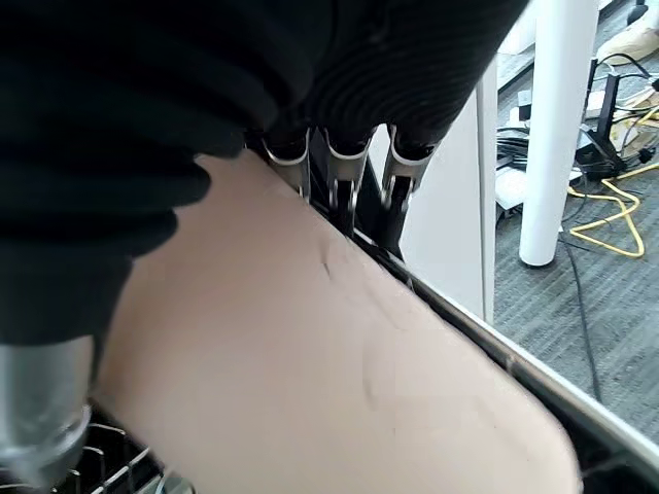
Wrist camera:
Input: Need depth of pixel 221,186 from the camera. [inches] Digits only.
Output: 4.3
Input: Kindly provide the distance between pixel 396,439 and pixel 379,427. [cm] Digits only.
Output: 0.5
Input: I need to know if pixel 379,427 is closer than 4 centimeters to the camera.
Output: nope
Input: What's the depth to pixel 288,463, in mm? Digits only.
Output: 86
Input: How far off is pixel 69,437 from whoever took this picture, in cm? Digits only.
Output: 7.3
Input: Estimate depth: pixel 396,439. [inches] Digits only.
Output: 3.4
